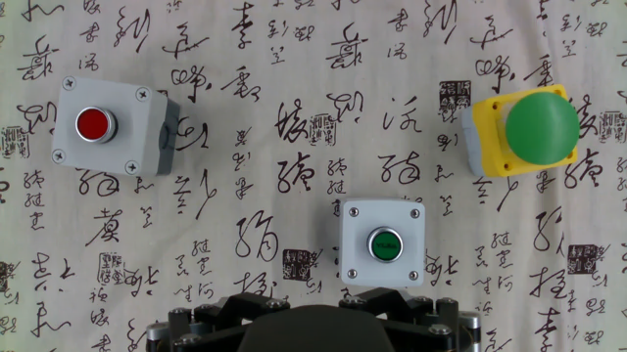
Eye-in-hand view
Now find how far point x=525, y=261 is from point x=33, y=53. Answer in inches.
Point x=33, y=53 and point x=525, y=261 sit about 20.9 in from each other.
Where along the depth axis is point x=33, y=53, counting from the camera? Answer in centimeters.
Relative to the camera, point x=33, y=53 sits at a depth of 43.6 cm.
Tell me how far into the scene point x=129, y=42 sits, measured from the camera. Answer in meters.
The range from the camera to point x=129, y=42 is 0.434 m.
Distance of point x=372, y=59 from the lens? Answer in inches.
The distance between the lens and point x=372, y=59 is 17.4 in.
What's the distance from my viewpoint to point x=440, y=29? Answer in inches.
The distance from the camera to point x=440, y=29 is 17.4 in.
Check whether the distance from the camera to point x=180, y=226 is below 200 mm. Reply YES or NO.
NO.
